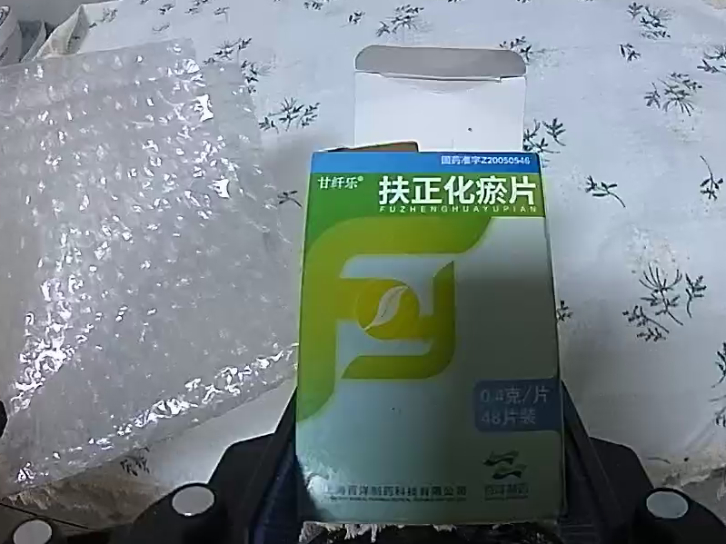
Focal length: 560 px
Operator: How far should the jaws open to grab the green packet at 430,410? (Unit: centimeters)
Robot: roughly 4.7 centimeters
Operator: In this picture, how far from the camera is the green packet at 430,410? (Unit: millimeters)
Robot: 96 millimeters, roughly.
